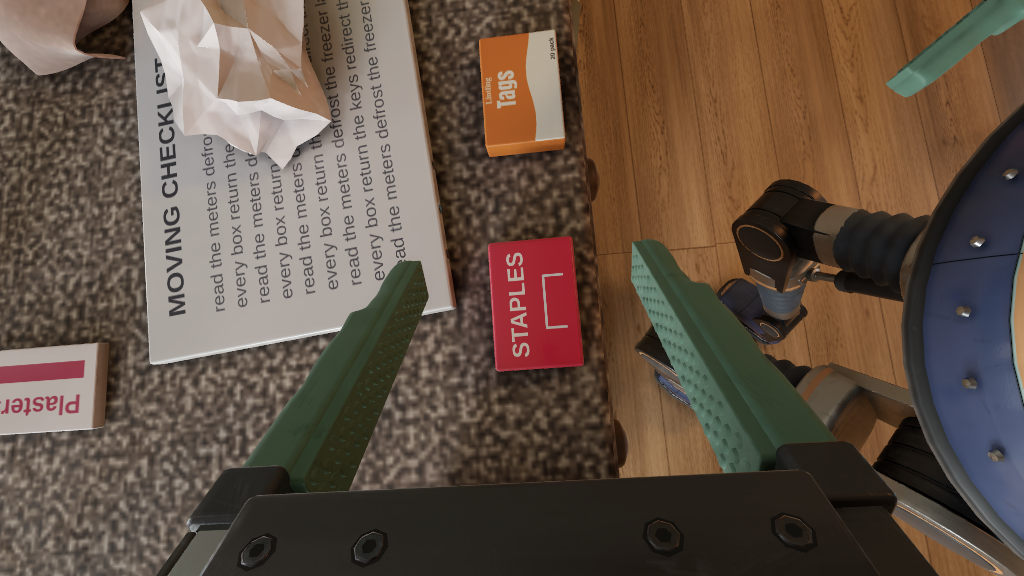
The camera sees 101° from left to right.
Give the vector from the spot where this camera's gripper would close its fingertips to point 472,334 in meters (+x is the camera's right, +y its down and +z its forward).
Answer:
(-0.030, 0.036, 0.100)

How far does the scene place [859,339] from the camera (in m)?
1.095

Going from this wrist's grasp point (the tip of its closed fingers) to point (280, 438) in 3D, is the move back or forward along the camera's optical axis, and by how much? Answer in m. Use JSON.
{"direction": "back", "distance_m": 0.080}

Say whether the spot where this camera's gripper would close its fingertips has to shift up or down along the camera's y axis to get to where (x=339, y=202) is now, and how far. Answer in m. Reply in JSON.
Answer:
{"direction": "up", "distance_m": 0.048}

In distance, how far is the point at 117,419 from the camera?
0.921ft

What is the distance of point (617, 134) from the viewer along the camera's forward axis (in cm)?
122.5

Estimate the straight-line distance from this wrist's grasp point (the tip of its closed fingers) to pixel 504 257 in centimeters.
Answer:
8.4

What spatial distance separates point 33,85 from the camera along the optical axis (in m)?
0.322

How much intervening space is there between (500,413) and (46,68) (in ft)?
1.366

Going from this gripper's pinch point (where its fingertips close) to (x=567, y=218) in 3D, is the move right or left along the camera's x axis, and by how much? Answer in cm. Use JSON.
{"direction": "right", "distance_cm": 3.0}

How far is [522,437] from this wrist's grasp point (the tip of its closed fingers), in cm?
13.1

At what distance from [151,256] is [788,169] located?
1.366 metres

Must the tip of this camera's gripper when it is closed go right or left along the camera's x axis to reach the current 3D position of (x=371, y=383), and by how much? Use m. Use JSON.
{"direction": "left", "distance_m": 0.042}

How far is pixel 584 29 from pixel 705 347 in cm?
142.7

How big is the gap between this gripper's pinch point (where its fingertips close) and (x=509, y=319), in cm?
8.1

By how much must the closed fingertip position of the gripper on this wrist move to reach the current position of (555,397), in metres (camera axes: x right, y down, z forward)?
(0.021, 0.073, 0.090)

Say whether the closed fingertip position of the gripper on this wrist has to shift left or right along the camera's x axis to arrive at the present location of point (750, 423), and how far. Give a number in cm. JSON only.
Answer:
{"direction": "right", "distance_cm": 3.8}

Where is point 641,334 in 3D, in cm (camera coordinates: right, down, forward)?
(34.6, 12.4, 114.4)

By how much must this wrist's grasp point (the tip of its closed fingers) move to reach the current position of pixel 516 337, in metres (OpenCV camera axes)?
(-0.003, 0.035, 0.075)

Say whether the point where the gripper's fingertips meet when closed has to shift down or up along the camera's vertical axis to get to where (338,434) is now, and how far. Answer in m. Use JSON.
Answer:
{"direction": "down", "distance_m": 0.039}
